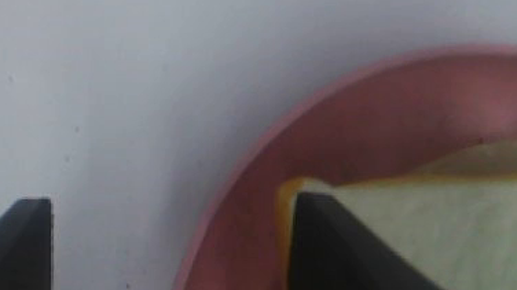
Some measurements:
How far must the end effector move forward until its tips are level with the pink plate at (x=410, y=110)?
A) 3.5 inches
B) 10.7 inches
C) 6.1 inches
A) 3.5 inches
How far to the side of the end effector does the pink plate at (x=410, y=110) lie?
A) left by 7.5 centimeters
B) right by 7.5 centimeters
B) right by 7.5 centimeters
